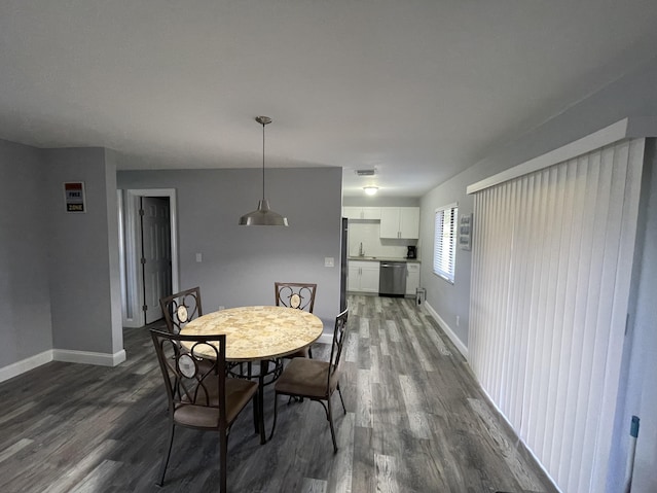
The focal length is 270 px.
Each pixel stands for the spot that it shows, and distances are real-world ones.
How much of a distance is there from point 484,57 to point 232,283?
367 centimetres

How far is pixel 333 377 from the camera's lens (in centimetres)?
205

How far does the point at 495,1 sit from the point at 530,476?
2569 mm

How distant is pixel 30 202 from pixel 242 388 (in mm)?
3136

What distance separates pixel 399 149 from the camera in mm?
2719

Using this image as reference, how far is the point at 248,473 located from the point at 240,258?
261 cm

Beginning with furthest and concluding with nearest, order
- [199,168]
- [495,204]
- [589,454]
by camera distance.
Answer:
[199,168], [495,204], [589,454]

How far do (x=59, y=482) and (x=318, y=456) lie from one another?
1590 mm

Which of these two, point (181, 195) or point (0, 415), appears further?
point (181, 195)

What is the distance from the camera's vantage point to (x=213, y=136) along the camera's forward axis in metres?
2.44

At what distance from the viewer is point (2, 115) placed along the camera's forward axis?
206cm

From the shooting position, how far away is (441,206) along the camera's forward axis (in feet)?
15.0

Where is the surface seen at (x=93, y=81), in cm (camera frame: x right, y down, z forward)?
(-134, -94, 154)

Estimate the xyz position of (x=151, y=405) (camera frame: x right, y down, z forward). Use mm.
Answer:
(-1563, 1402, 2382)

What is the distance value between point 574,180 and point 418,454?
2.03 meters

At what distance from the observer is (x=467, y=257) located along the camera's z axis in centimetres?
334

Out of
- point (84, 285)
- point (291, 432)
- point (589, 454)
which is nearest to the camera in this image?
point (589, 454)

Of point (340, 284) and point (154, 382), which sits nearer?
point (154, 382)

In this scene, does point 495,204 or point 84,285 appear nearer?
point 495,204

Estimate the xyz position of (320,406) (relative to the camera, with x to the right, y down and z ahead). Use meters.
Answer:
(-0.07, 1.44, 2.42)

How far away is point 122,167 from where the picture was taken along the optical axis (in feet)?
12.4

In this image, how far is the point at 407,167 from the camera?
348 cm

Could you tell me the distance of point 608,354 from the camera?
131 centimetres
